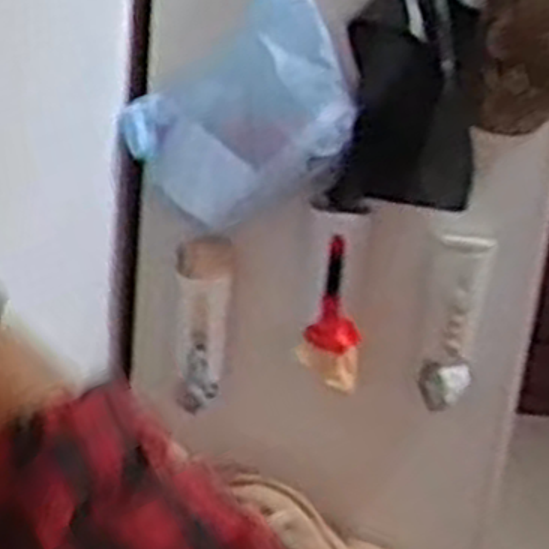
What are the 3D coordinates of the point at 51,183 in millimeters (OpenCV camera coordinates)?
(-370, -150, 1971)

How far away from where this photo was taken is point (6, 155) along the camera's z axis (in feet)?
6.466

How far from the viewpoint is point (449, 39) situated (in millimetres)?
1824

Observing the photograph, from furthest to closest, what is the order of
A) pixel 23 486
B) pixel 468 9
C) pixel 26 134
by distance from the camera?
pixel 26 134 > pixel 468 9 > pixel 23 486

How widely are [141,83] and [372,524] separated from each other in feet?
2.777

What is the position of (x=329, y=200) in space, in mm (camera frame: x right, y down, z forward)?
(86, -117, 1897)

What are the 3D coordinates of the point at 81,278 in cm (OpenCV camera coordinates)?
(-32.8, 0.6, 200.7)

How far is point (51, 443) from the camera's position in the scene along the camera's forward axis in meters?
0.305

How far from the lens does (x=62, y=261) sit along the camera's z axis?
6.599 feet

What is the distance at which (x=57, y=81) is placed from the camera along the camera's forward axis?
194.1 centimetres

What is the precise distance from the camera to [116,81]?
193.5 centimetres

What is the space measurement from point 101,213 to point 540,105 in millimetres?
730

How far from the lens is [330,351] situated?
79.04 inches

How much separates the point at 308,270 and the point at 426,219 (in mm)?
210

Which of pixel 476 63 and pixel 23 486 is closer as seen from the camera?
pixel 23 486

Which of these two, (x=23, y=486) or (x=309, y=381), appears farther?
(x=309, y=381)

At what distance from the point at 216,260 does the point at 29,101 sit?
39.8 centimetres

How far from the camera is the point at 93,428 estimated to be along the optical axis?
31.4 cm

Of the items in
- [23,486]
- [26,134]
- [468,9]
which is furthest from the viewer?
[26,134]

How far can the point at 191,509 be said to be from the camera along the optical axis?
0.311 meters

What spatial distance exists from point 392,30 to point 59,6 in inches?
21.24

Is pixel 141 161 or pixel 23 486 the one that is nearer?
pixel 23 486

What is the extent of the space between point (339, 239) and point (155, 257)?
31.8cm
